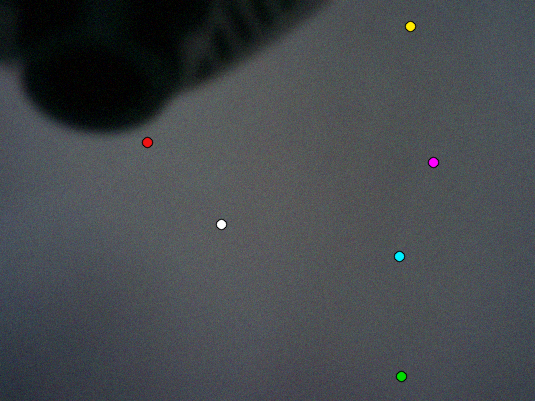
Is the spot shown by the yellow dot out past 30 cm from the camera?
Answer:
No.
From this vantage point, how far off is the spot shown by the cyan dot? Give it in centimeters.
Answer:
18.5 cm.
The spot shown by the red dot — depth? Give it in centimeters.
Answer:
16.1 cm.
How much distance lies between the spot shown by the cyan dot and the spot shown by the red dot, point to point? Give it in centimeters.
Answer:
12.9 cm.
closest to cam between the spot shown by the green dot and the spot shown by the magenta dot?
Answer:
The spot shown by the magenta dot.
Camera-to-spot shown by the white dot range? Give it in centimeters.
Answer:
18.0 cm.
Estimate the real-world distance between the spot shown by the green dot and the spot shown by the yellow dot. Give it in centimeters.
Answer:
19.4 cm.
